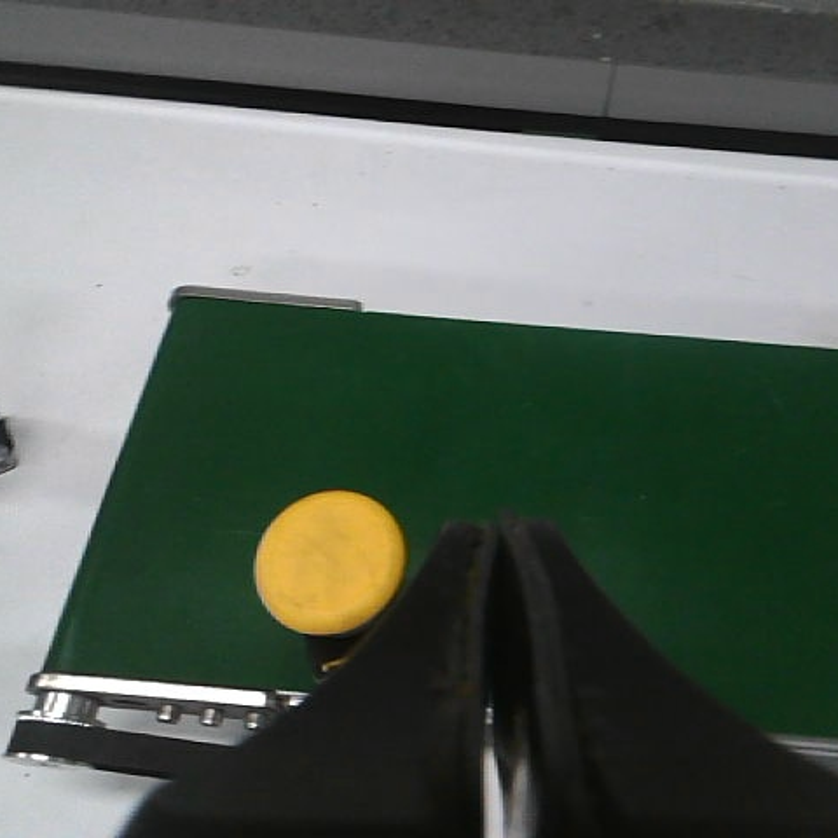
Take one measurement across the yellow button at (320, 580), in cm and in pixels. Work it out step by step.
Physical span ≈ 4.1 cm
Opposite edges: (273, 617), (397, 521)
Span in pixels = sqrt((397 - 273)^2 + (617 - 521)^2) = 157 px
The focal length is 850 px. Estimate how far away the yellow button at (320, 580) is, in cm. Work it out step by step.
Depth = focal length * physical span / span in pixels = 850 * 4.1 / 157 = 22.2 cm
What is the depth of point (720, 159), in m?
0.487
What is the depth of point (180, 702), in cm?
27.3
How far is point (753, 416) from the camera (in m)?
0.325
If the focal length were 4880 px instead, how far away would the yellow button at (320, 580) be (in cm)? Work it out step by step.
Depth = focal length * physical span / span in pixels = 4880 * 4.1 / 157 = 127.4 cm
